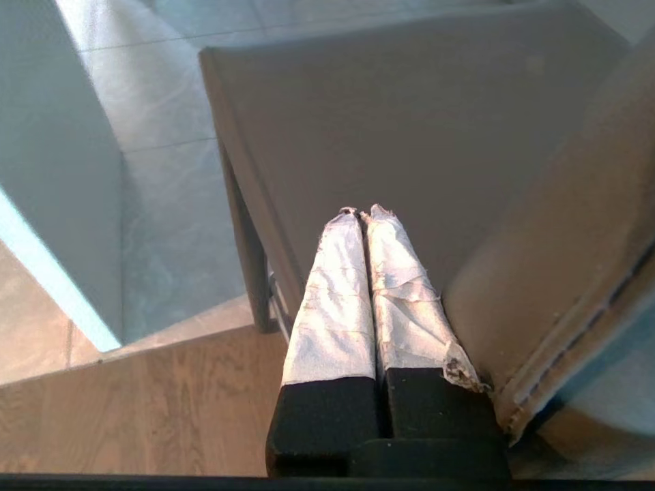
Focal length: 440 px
The real-world distance between point 61,106 and point 506,54 is approximately 78.1 centimetres.
Between point 61,106 and point 152,191, the more distant from the lens is point 152,191.
The camera is separated from point 166,223 by 105.6 centimetres.
Measured from the camera, point 506,54 is 44.2 centimetres away.
Taking depth into account, point 152,191 and point 41,240 are 51.0 centimetres apart.
The z-distance from the camera to point 41,240 is 62.8 centimetres.
